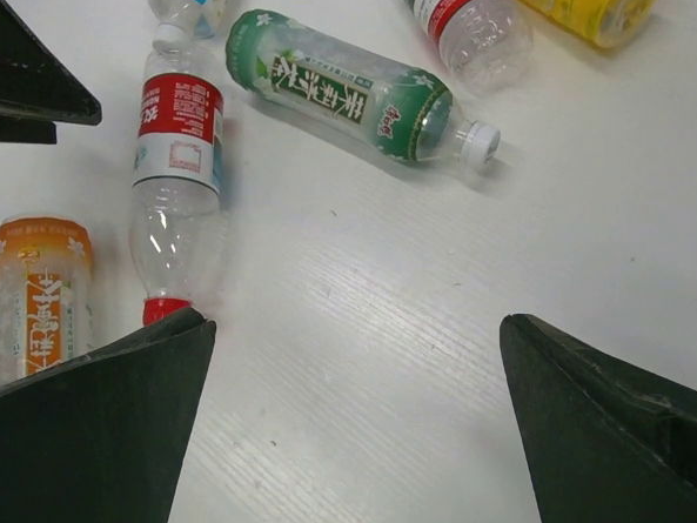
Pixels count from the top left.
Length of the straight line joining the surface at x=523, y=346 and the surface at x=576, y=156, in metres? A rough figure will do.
It comes to 0.28 metres.
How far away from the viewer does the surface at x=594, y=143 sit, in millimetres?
Approximately 360 millimetres.
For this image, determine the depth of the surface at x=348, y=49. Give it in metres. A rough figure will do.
0.36 metres or so.
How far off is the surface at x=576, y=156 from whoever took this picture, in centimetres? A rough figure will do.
Approximately 36 centimetres.
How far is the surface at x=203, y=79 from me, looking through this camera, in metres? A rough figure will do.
Depth: 0.40 metres.
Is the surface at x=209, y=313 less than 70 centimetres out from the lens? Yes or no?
Yes
